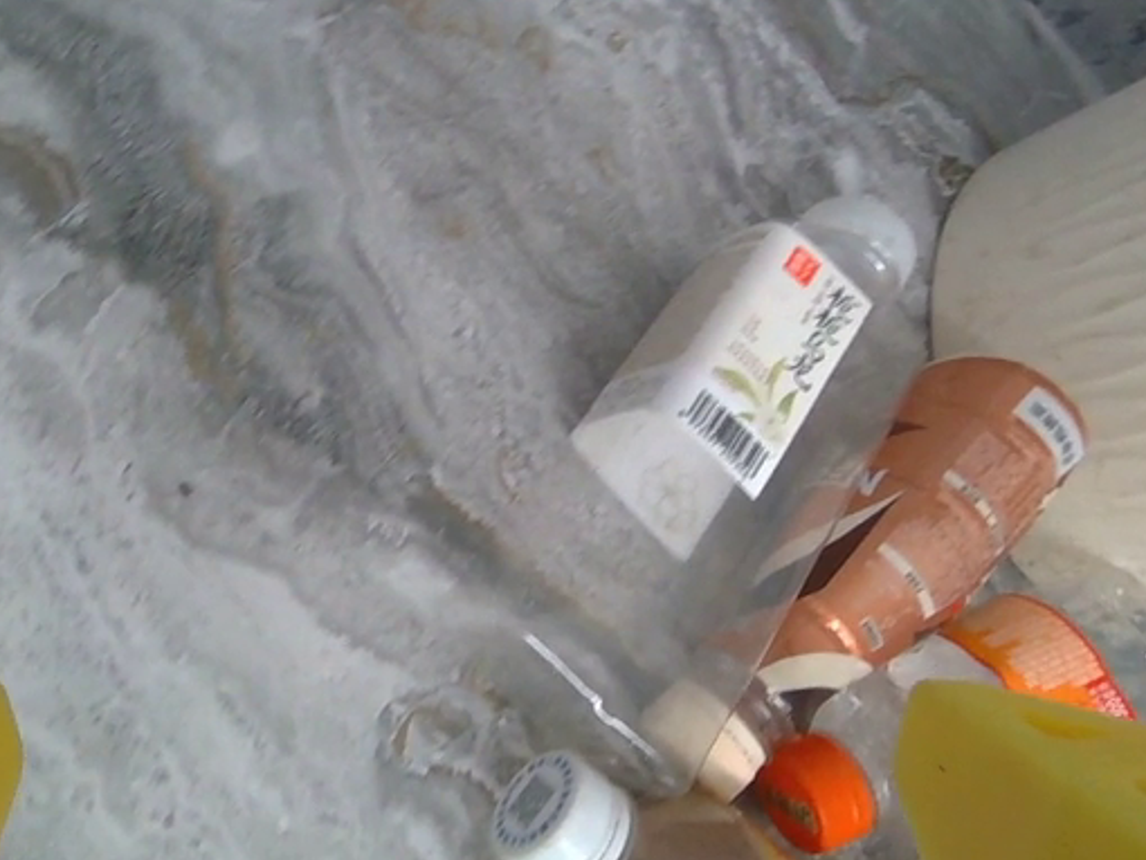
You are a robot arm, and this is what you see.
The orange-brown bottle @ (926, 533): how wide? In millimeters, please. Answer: around 44 millimeters
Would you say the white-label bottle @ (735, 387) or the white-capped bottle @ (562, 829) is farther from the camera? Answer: the white-label bottle
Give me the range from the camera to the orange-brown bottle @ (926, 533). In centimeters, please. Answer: around 24.8 centimeters
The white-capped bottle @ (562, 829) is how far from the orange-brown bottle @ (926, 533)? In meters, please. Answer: around 0.135 meters
